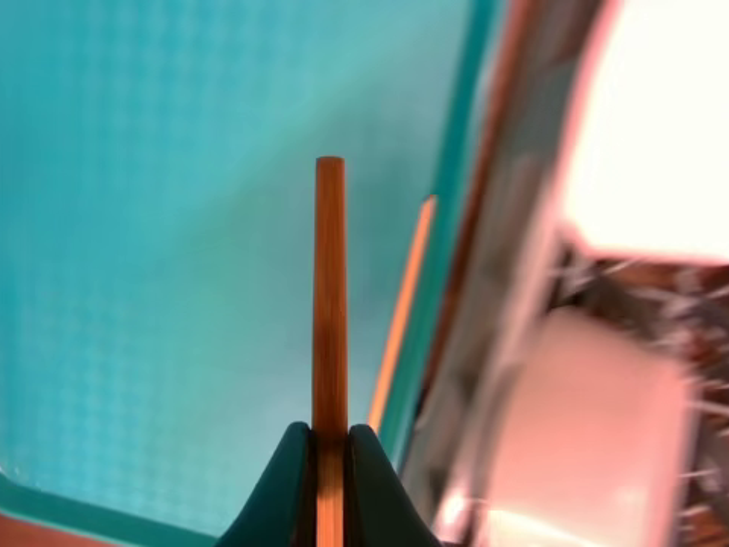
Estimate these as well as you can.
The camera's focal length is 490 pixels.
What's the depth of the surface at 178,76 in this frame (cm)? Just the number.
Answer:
25.8
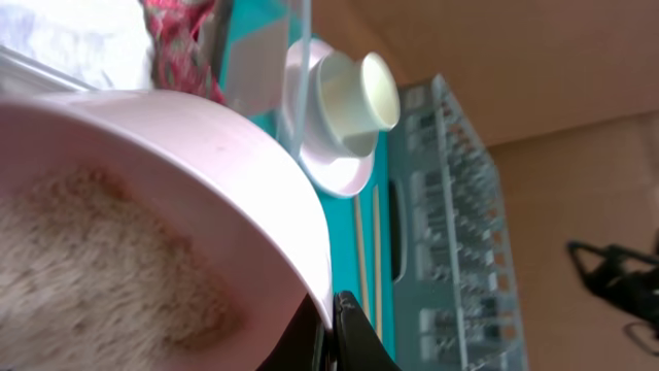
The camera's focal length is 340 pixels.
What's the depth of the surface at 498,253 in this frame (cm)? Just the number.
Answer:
81.3
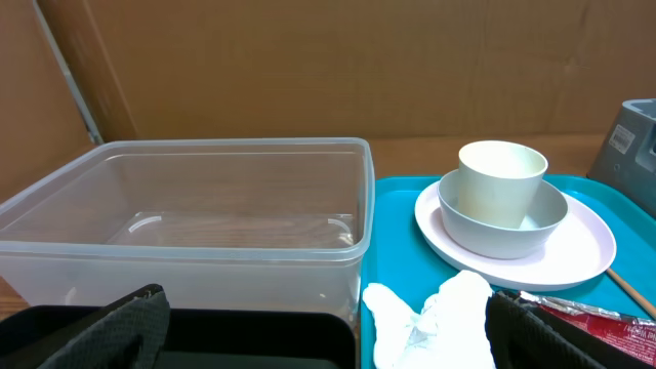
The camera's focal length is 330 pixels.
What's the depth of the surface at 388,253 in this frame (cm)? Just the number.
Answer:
34.5
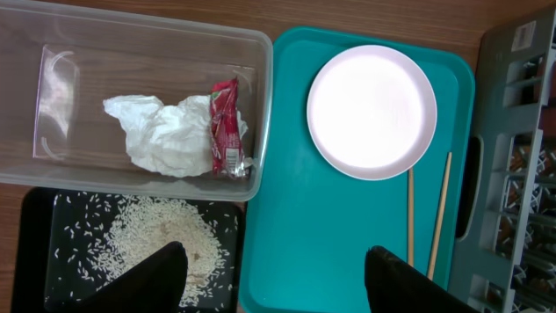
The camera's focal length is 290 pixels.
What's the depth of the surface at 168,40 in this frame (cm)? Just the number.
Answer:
33.6
